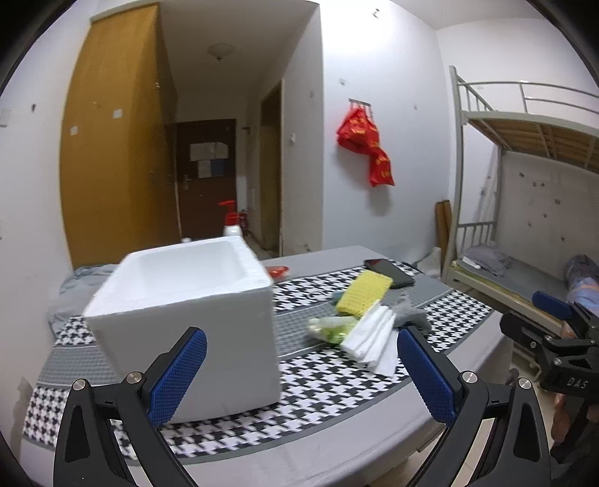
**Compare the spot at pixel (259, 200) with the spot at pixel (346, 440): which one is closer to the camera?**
the spot at pixel (346, 440)

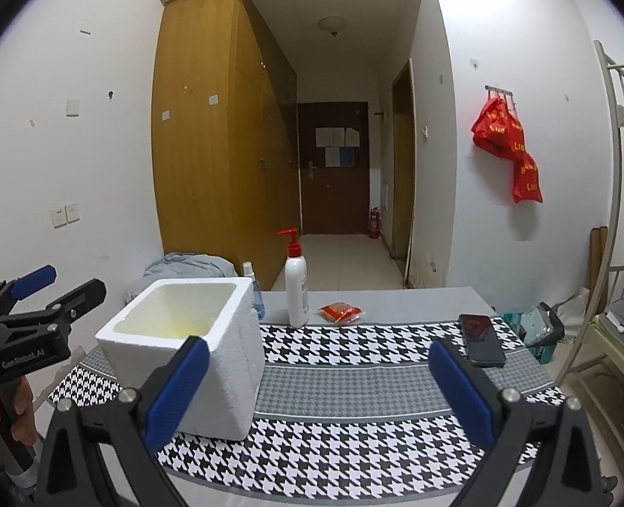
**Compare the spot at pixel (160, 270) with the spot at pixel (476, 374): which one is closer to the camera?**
the spot at pixel (476, 374)

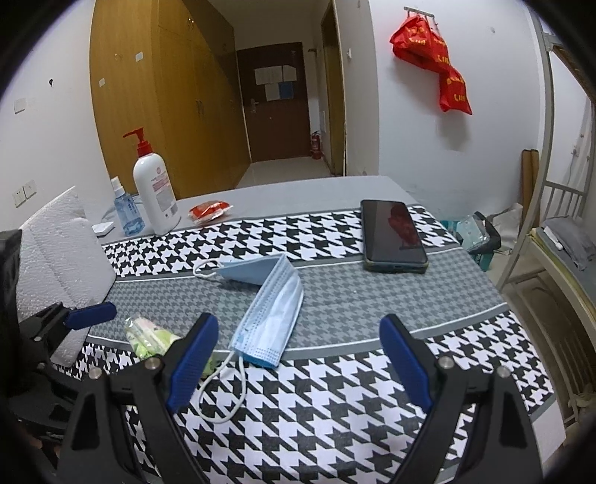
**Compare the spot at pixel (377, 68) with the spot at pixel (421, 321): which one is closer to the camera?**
the spot at pixel (421, 321)

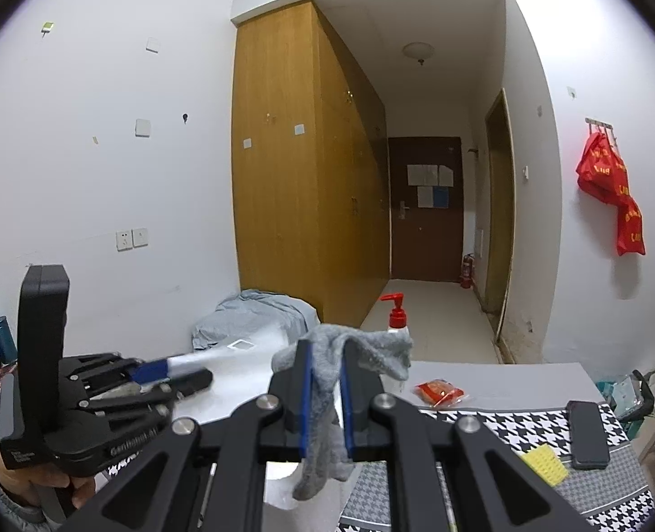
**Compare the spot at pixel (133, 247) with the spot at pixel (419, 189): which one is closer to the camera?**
the spot at pixel (133, 247)

